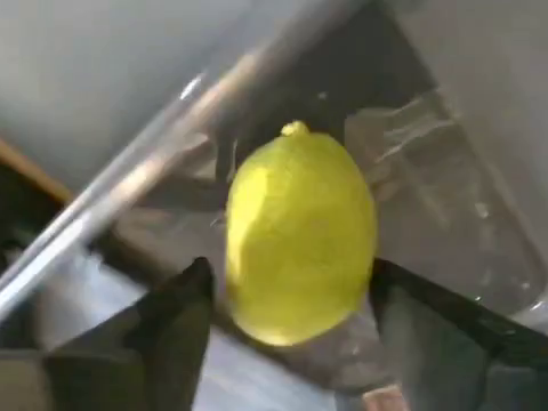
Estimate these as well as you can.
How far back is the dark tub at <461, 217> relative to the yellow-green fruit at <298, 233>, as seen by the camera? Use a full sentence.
The extra depth of the dark tub at <461, 217> over the yellow-green fruit at <298, 233> is 2.7 inches.
